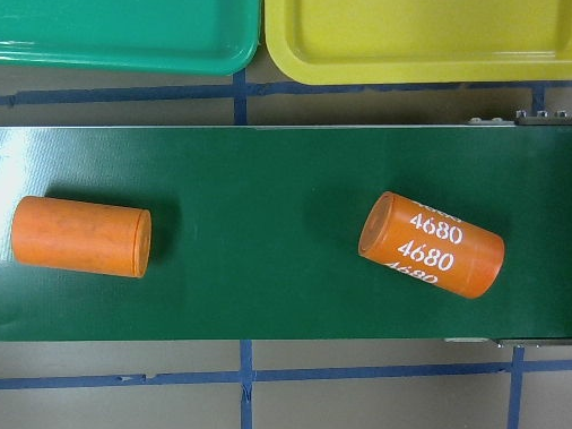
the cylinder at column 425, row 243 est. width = 45 millimeters
